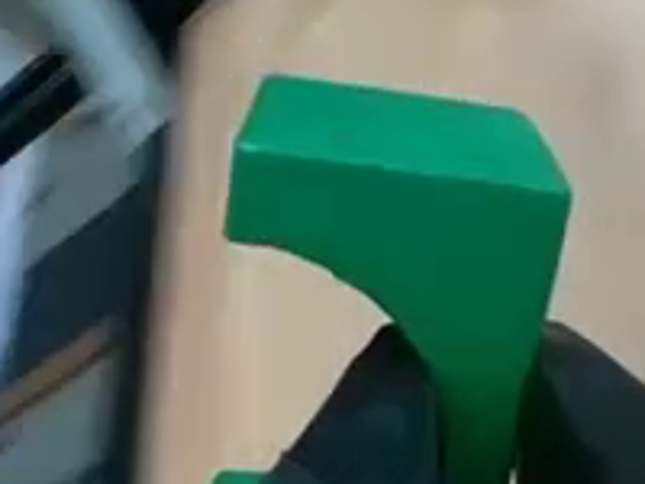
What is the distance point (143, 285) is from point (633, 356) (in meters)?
0.278

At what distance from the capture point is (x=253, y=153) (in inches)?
3.48

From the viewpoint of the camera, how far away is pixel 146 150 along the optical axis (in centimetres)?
59.2

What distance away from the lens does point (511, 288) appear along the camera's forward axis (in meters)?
0.090

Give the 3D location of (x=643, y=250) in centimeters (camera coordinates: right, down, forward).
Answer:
(9.7, 0.2, 31.2)

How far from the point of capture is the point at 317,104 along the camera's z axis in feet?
0.339

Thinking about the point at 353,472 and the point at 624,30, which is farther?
the point at 624,30

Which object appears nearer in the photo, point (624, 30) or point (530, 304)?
point (530, 304)

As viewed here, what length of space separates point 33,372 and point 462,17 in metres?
0.273

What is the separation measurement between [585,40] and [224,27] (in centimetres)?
29.2

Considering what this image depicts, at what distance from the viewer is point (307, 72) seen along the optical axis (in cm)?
52.1

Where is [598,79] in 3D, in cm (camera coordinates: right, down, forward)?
(10.0, -5.9, 37.0)

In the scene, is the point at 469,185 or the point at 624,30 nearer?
the point at 469,185

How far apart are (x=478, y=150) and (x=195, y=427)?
0.343m

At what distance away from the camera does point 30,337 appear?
0.556m

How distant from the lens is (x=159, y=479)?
0.417 metres

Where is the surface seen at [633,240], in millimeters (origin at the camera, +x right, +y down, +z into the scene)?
(96, -1, 316)

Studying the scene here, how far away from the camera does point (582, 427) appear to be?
80 mm

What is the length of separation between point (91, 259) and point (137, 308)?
0.233 ft

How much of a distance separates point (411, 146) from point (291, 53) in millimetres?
462

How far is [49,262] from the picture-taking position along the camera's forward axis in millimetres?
593
